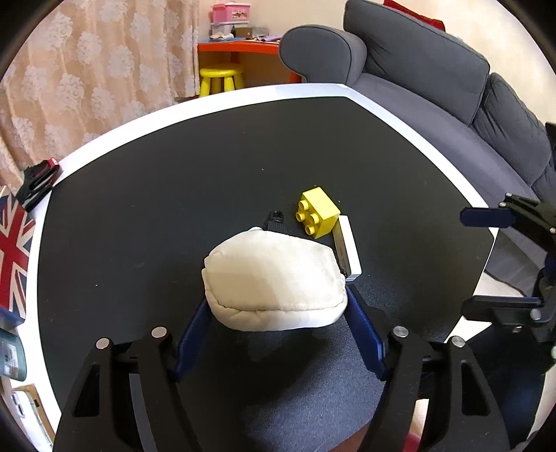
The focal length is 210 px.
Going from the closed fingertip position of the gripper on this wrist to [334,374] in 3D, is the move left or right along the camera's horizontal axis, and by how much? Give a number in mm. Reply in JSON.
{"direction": "right", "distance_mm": 41}

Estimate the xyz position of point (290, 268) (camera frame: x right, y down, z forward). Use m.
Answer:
(0.005, 0.018, 0.113)

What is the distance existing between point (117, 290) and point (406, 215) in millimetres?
316

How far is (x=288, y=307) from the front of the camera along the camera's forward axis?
9.3 cm

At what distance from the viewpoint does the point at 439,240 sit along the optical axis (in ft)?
0.691

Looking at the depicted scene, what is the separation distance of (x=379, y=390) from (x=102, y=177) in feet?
1.312

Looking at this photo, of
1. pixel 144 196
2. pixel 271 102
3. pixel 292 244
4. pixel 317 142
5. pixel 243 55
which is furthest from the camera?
pixel 243 55

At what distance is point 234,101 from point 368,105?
307 millimetres

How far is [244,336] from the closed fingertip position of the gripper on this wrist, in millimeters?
49

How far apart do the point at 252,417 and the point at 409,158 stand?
15.89 inches

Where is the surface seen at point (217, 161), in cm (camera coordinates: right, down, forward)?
(-7.7, -9.0, 24.0)

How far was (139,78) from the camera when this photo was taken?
0.669 metres

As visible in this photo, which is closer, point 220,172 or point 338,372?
point 338,372

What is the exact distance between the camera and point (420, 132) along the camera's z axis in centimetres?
46.1

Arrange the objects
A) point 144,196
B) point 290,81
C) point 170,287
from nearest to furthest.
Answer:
1. point 170,287
2. point 144,196
3. point 290,81

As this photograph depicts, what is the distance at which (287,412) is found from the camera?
0.375ft

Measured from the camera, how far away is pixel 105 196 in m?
0.197

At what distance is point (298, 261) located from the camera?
11.8cm

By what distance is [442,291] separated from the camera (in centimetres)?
17.5

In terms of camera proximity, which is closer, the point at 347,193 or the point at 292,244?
the point at 292,244

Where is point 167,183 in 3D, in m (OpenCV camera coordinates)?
(-0.129, -0.060, 0.215)

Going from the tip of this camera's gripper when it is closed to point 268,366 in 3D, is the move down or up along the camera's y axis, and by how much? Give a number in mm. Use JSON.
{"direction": "down", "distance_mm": 60}

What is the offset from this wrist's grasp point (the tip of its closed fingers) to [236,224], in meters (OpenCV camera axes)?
(-0.040, -0.045, 0.064)

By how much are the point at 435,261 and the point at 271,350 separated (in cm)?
19.7

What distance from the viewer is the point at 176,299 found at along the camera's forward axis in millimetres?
151

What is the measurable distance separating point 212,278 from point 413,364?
9.6 cm
